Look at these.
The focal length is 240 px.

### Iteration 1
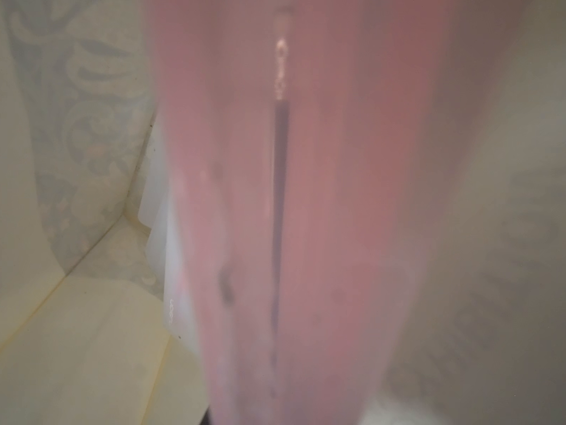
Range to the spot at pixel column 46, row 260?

16.9 centimetres.


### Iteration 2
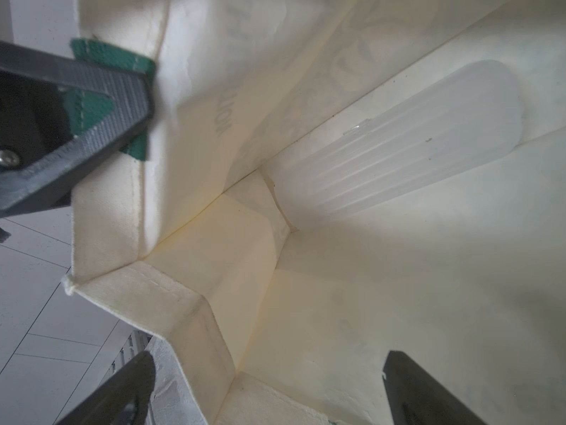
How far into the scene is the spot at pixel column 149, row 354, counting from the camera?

8.6 centimetres.

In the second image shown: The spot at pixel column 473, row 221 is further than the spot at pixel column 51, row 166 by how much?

11.3 centimetres.

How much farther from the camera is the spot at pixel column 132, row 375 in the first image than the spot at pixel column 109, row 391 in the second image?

8.8 centimetres.


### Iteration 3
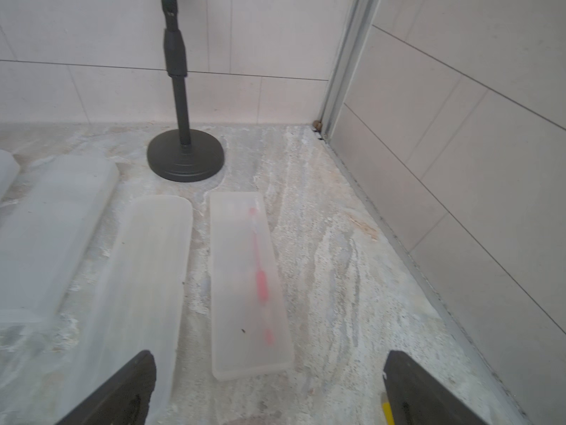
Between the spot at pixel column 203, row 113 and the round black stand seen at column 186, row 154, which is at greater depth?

The spot at pixel column 203, row 113.

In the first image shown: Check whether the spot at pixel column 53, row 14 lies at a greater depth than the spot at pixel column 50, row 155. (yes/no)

No.

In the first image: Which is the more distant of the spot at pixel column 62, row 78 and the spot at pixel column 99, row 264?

The spot at pixel column 99, row 264.

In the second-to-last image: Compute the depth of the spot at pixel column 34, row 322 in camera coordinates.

39.7 centimetres.

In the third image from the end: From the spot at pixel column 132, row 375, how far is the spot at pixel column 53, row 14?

20.4 centimetres.

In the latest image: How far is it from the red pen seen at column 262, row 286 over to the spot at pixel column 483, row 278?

25.0 centimetres.

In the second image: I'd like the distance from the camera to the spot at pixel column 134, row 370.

7.6 centimetres.

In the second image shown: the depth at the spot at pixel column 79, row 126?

10.0 centimetres.

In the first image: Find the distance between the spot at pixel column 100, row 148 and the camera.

18.1 centimetres.

